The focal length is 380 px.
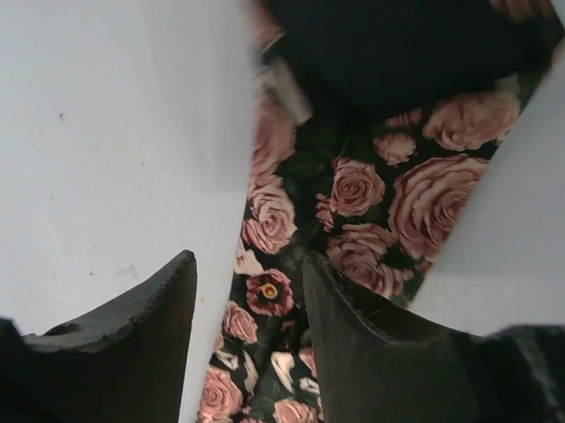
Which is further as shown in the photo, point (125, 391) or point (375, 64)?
point (375, 64)

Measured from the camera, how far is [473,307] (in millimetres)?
135

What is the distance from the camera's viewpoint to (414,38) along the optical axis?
0.351ft

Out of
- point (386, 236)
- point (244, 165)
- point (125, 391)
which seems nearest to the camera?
point (125, 391)

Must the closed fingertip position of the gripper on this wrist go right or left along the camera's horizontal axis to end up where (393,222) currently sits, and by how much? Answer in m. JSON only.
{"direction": "right", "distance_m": 0.050}

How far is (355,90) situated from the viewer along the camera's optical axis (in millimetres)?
118

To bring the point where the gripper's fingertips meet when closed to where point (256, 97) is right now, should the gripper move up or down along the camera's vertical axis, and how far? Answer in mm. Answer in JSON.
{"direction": "up", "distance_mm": 62}

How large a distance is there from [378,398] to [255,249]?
0.332ft

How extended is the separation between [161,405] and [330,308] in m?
0.048

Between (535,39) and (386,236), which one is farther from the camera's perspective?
(386,236)

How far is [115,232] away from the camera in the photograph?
0.663 feet

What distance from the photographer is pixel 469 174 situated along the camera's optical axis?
11.6 cm

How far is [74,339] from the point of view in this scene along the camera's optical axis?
6.4 centimetres

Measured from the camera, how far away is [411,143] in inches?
4.67

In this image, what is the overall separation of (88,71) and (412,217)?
16.1 cm

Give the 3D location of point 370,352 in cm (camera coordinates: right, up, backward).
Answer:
(1.5, -2.4, -6.7)

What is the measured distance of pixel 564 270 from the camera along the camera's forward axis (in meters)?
0.121

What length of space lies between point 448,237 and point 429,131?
0.038 metres

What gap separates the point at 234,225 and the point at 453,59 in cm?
10.2

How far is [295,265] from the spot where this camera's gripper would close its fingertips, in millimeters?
19

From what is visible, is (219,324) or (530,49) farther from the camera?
(219,324)

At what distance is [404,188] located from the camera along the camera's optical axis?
4.88 inches

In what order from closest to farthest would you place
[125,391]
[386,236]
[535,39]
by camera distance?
[125,391] → [535,39] → [386,236]

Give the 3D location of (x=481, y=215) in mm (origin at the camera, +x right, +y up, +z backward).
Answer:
(63, -1, -126)

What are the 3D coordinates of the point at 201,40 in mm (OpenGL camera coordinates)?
(-32, 68, -148)

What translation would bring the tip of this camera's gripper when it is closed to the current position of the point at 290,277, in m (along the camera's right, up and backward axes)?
(0.016, -0.009, -0.008)
